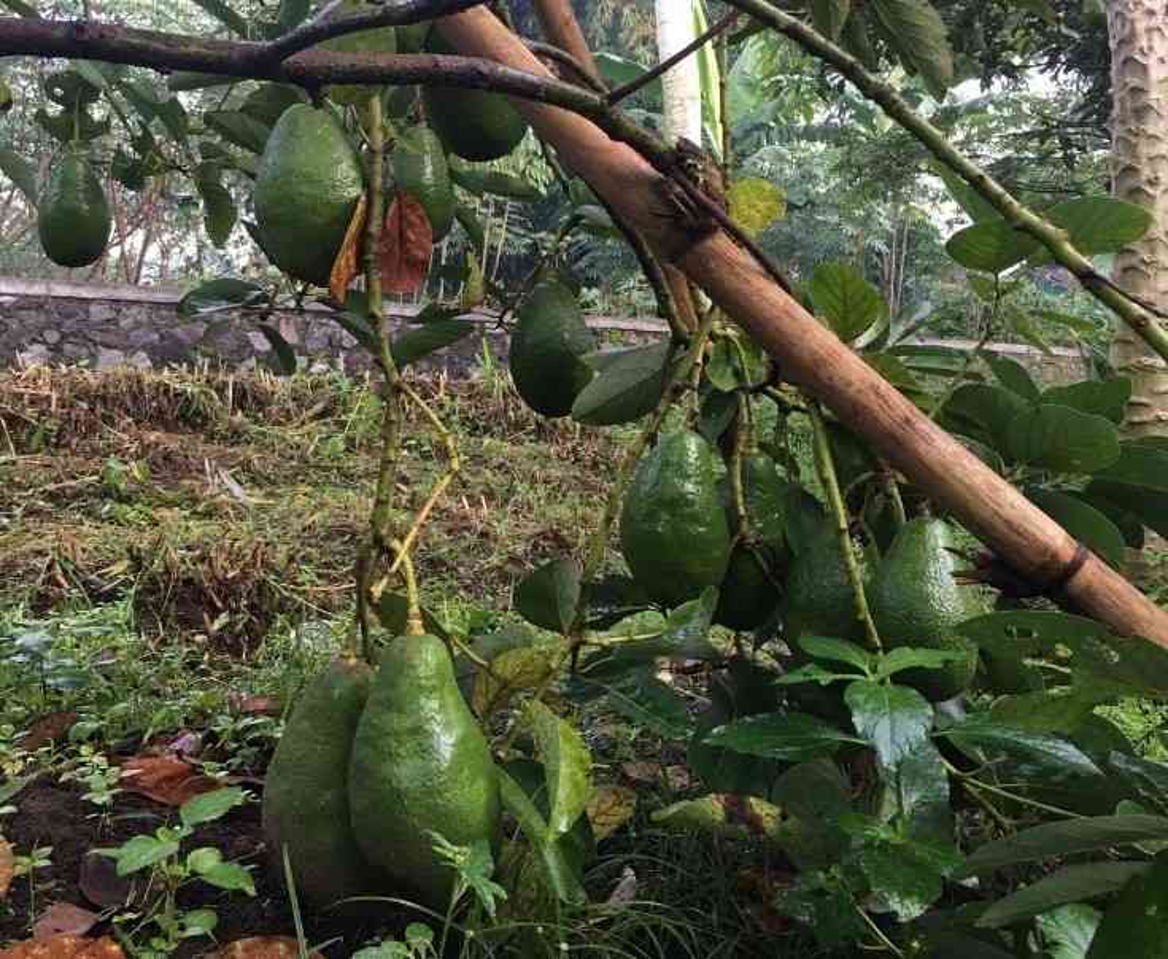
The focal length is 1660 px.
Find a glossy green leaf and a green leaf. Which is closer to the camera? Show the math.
Glossy green leaf: pixel (1062, 891), depth ≈ 91.4 cm
Green leaf: pixel (781, 737), depth ≈ 104.4 cm
Comparison: 91.4 < 104.4
Answer: glossy green leaf
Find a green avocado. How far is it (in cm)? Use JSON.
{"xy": [421, 768], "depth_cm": 104.0}
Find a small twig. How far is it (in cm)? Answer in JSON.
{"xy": [671, 61], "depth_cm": 102.1}
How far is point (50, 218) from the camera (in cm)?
150.3
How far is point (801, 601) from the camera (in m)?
1.175
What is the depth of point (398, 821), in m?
1.037
